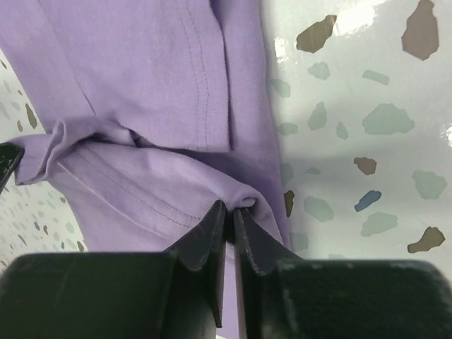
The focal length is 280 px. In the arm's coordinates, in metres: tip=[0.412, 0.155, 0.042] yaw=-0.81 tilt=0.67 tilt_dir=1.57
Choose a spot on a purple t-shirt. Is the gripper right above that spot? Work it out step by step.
Purple t-shirt: pixel (145, 90)
Spot straight below the gripper: (248, 190)
Error right in the picture ≈ -0.069 m
Error up in the picture ≈ 0.055 m
Picture right, in the arm's axes = (cos(yaw), sin(yaw)) = (cos(-0.81), sin(-0.81)) = (0.689, -0.724)
Picture up, in the arm's axes = (-sin(yaw), cos(yaw)) = (0.724, 0.689)
Move = error right × picture right + error up × picture up = -0.069 × (0.689, -0.724) + 0.055 × (0.724, 0.689) = (-0.008, 0.088) m
New position = tip + move = (0.412, 0.155) + (-0.008, 0.088) = (0.404, 0.243) m
Distance to move = √((-0.008)² + 0.088²) = 0.088 m
Lined up (within 0.02 m)? 0.088 ≥ 0.02, so no
